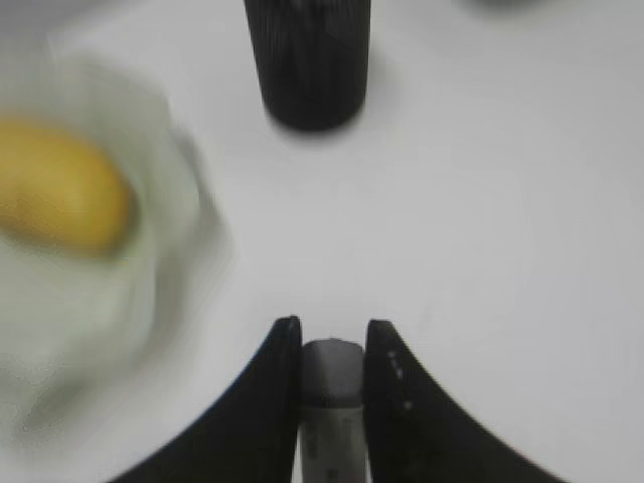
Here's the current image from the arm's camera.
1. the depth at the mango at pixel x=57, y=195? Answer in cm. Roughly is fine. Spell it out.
thirty-two centimetres
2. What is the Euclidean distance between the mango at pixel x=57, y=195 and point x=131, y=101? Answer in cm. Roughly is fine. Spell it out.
fourteen centimetres
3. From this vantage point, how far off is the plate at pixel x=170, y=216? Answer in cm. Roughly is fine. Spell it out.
thirty-four centimetres
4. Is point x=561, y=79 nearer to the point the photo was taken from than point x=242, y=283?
no
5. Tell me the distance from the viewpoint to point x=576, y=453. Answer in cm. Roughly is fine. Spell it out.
twenty-seven centimetres
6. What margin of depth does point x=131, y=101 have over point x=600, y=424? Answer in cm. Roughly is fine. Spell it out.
fifteen centimetres
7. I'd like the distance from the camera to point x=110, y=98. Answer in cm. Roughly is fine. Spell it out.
forty-three centimetres
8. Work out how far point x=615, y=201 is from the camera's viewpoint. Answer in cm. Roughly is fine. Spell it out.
thirty-six centimetres
